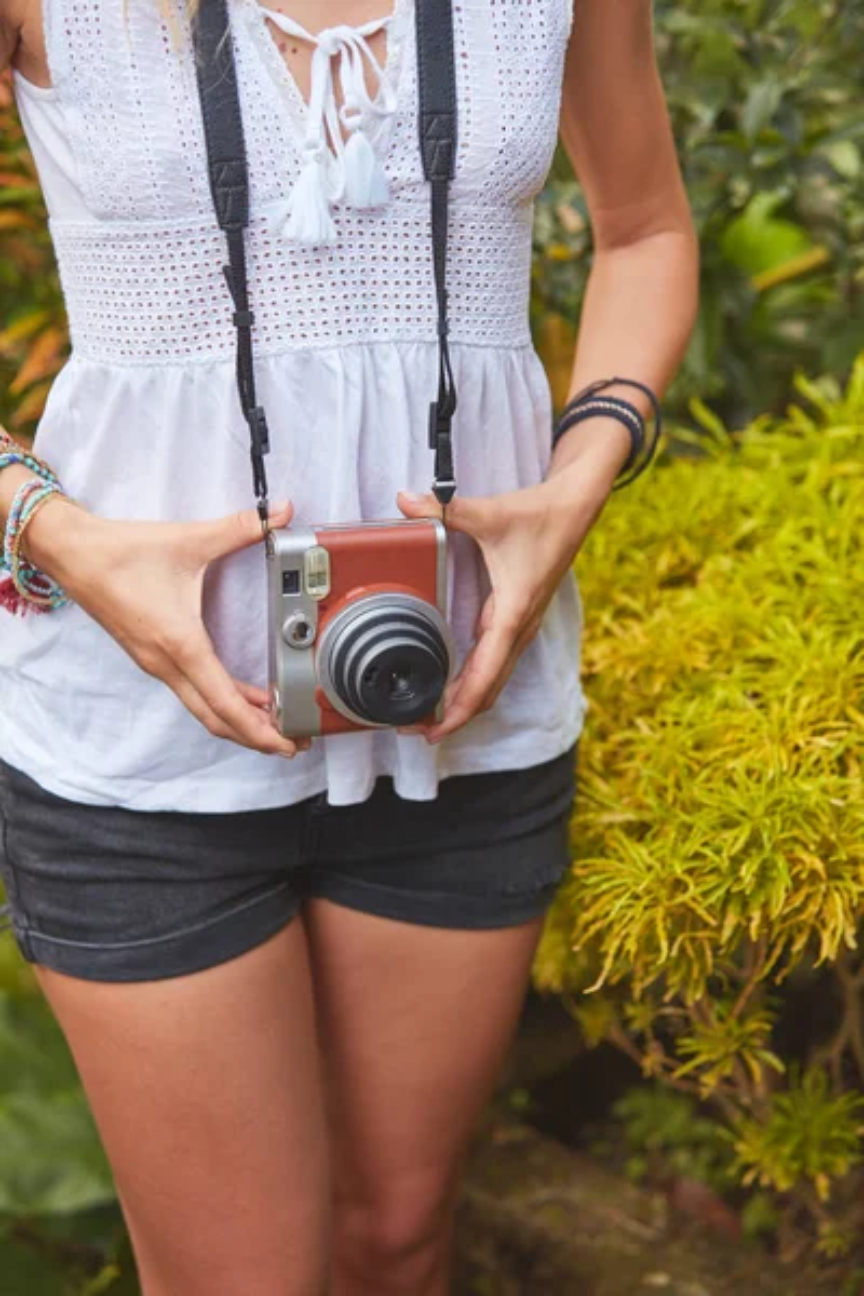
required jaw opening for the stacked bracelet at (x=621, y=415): 7 centimetres
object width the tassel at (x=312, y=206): 2 centimetres
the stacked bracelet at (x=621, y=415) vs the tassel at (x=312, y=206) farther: The stacked bracelet
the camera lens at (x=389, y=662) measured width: 7 centimetres
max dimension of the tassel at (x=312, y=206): 5 centimetres
